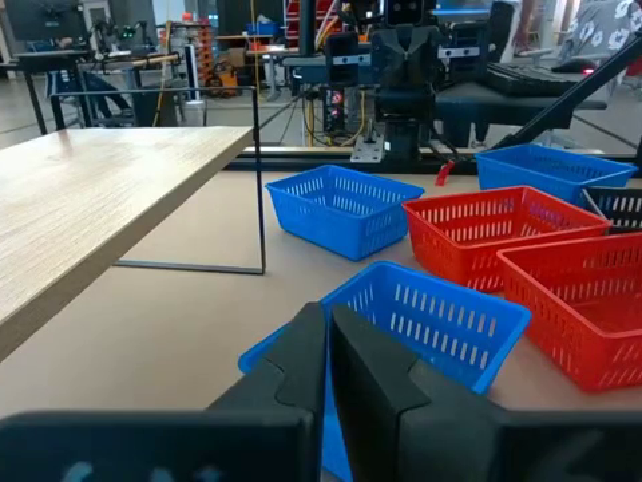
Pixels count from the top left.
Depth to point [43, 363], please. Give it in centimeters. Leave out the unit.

40.0

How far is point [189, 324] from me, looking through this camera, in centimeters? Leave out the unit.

44.5

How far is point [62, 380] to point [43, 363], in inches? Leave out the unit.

1.6

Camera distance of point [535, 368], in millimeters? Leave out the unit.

399

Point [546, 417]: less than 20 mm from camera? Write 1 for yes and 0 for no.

0

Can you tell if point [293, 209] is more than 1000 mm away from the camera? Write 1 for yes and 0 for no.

0

